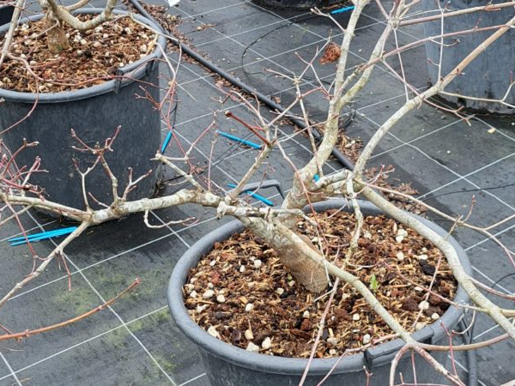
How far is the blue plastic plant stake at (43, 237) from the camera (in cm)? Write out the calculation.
Edge pixels: (8, 242), (77, 228)
Actual size ≈ 31.7 cm
Size in the image = sqrt((77 - 8)^2 + (242 - 228)^2) = 70 px
Focal length ≈ 810 px
Depth = focal length * actual size / size in the image = 810 * 31.7 / 70 = 366.8 cm
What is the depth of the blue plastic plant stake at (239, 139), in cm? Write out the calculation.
Edge pixels: (216, 132), (262, 148)
Actual size ≈ 24.5 cm
Size in the image = sqrt((262 - 216)^2 + (148 - 132)^2) = 49 px
Depth = focal length * actual size / size in the image = 810 * 24.5 / 49 = 405.0 cm
